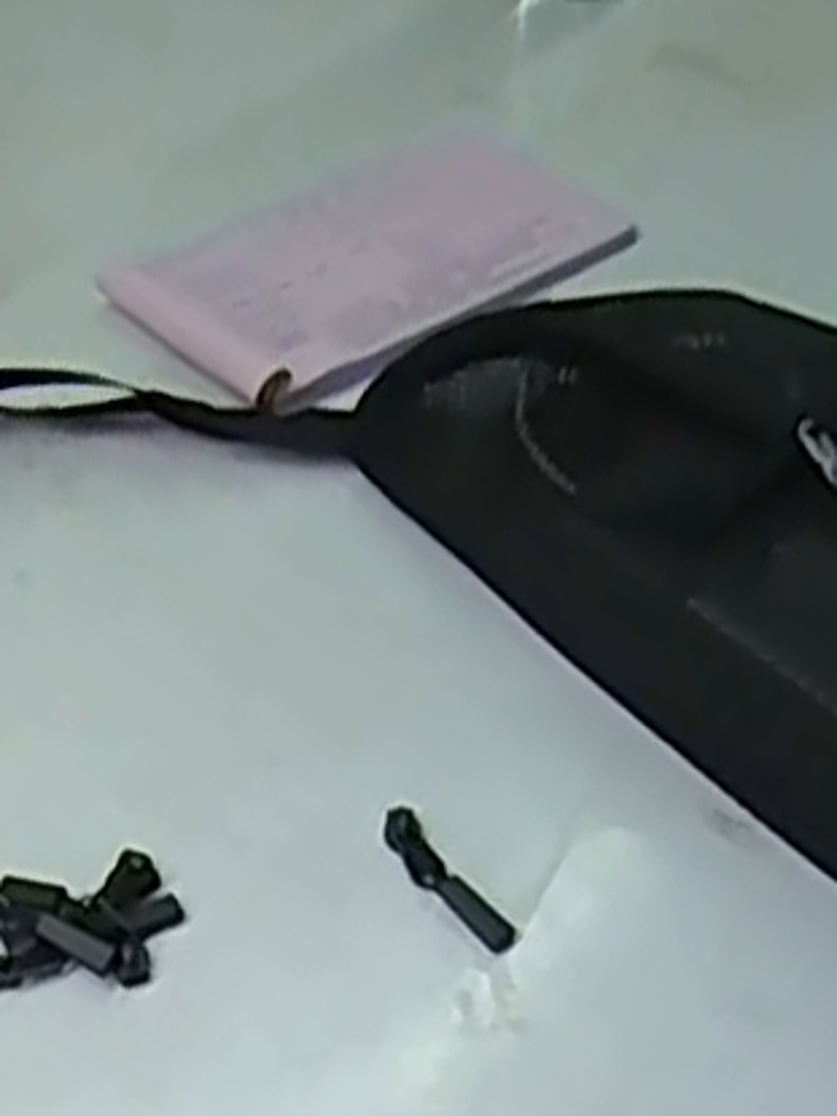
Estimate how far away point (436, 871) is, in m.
0.464
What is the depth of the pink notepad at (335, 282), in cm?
64.4
